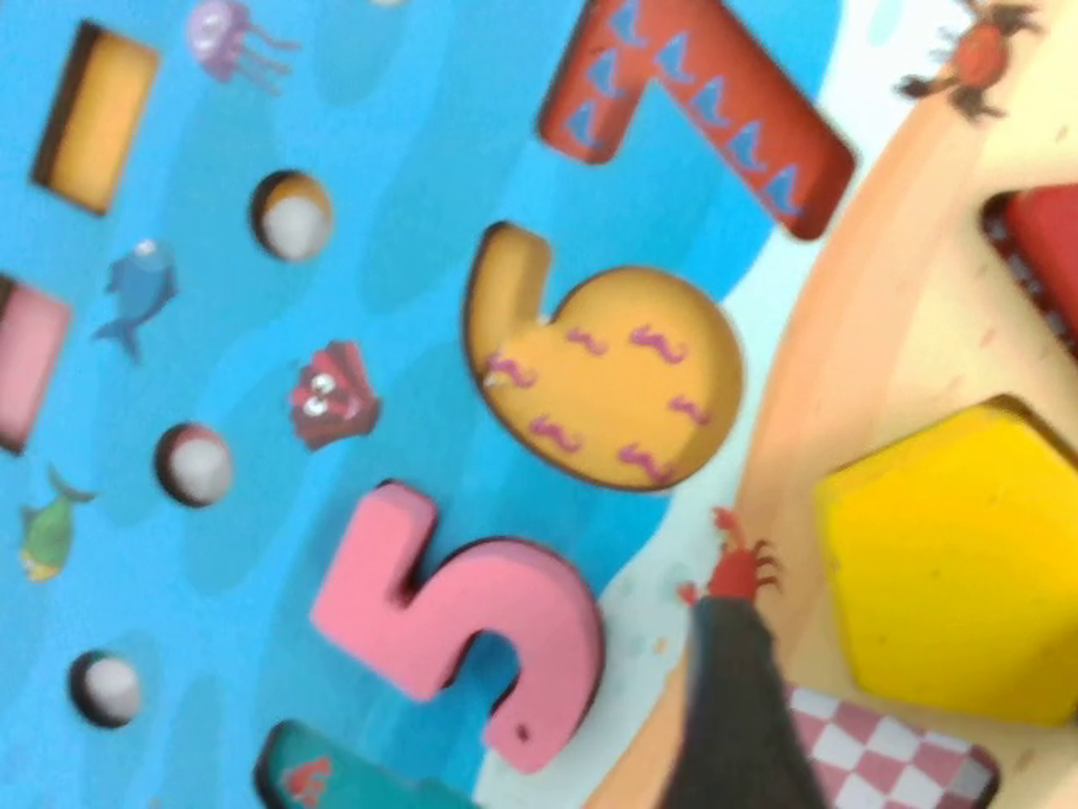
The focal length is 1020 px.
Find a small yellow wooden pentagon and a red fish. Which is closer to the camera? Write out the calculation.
Small yellow wooden pentagon: pixel (949, 530), depth ≈ 11.6 cm
Red fish: pixel (305, 782), depth ≈ 14.9 cm
Compare the depths: 11.6 < 14.9
Closer: small yellow wooden pentagon
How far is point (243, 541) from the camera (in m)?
0.146
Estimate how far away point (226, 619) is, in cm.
14.8
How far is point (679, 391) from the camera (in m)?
0.133
